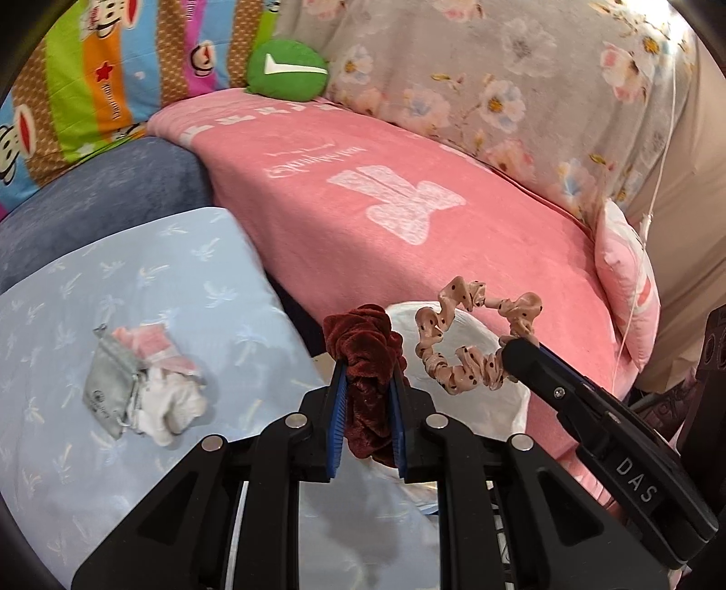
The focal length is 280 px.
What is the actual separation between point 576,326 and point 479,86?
0.766 m

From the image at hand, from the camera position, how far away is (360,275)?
440 millimetres

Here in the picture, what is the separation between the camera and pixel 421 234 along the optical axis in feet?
1.439

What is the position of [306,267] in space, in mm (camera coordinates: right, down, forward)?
(-118, -54, 509)

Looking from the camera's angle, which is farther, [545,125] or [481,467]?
[545,125]

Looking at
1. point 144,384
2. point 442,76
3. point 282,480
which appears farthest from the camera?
point 442,76

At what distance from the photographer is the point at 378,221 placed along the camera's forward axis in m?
0.427

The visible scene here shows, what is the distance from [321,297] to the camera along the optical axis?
51.5 cm

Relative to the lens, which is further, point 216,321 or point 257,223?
point 257,223

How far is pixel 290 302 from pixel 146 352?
383 mm

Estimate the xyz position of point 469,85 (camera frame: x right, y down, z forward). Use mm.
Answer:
(323, -681, 664)

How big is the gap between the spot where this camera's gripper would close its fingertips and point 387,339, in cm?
2.1

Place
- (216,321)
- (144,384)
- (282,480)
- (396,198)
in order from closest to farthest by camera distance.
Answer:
(282,480) < (144,384) < (216,321) < (396,198)

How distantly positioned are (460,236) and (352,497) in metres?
0.434

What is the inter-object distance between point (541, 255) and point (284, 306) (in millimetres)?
586

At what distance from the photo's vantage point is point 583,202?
688 millimetres

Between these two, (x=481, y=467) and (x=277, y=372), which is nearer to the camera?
(x=481, y=467)

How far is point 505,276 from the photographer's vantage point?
436 millimetres

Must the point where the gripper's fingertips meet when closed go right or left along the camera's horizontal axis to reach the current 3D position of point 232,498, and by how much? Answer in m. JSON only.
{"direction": "left", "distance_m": 0.039}

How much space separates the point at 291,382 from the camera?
27.4cm

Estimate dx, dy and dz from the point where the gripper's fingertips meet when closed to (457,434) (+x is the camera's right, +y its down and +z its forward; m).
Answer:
(0.025, 0.004, -0.061)

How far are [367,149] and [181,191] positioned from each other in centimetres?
50.2

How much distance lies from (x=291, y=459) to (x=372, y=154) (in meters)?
0.686

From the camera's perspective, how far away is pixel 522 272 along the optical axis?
0.458 m

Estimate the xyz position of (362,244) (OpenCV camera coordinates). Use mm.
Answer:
(-10, -78, 414)

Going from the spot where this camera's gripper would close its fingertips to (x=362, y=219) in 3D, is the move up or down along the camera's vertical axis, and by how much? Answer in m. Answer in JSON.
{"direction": "up", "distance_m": 0.154}

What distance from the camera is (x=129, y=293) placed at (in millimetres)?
271
